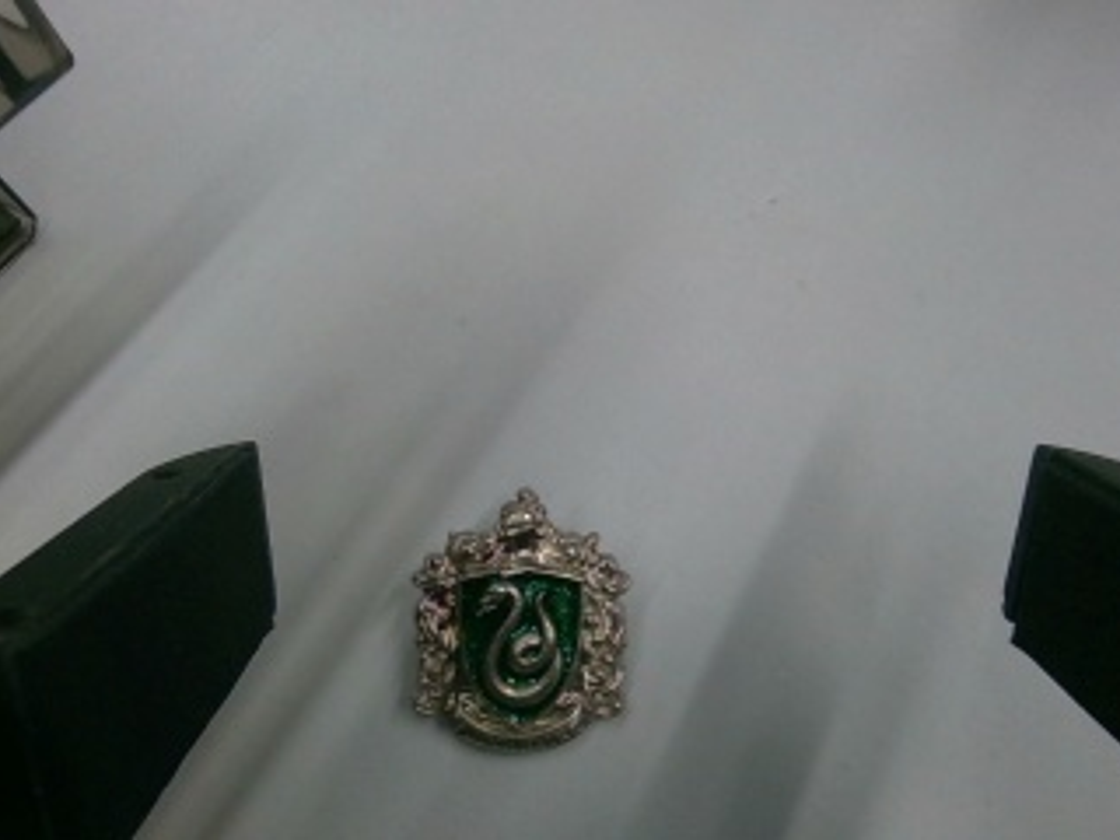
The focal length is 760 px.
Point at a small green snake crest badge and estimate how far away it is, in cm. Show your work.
Location: (523, 635)
Edge pixels: (521, 491), (521, 747)
Size in pixels = 747 - 491 = 256 px
Actual size ≈ 4.0 cm
Depth = focal length * actual size / size in pixels = 760 * 4.0 / 256 = 11.9 cm
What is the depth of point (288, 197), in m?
0.165
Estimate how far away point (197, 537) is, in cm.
7.4
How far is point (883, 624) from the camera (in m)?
0.131
